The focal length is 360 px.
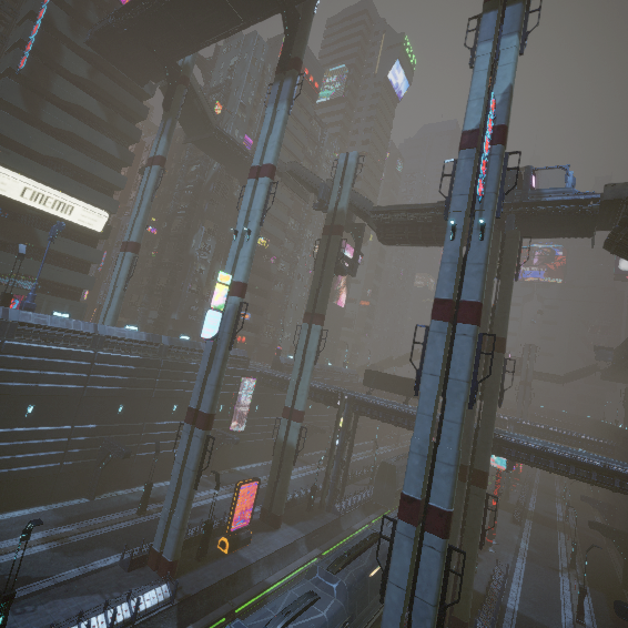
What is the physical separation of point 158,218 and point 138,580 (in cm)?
4783

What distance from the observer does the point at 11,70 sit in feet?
107

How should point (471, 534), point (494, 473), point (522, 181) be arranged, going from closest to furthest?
point (471, 534) < point (522, 181) < point (494, 473)

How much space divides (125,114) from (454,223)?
1666 inches

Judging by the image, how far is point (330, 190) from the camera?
37.6m

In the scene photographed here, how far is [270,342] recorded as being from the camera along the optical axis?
65.8m

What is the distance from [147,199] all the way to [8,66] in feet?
52.9

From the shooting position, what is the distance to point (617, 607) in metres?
20.6

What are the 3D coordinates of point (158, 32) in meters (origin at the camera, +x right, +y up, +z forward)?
(-14.33, 26.07, 32.66)

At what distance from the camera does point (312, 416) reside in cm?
5696

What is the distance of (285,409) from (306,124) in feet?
170

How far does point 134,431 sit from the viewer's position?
33.5 m

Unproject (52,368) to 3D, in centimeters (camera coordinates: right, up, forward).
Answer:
(-1952, -406, 2768)

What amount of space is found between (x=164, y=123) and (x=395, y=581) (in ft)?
137

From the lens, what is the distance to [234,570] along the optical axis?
25.1m

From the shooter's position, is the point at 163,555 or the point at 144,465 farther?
the point at 144,465

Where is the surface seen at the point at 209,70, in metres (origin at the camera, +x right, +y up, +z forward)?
(-16.62, 39.05, 56.34)

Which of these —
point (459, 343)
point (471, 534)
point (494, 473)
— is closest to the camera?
point (459, 343)

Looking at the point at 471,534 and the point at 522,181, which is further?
the point at 522,181

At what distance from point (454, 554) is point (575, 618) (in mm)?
13446

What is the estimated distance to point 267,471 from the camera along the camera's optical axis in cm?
4568

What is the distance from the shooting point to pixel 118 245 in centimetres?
6165

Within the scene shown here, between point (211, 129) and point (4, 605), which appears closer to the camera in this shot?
point (4, 605)
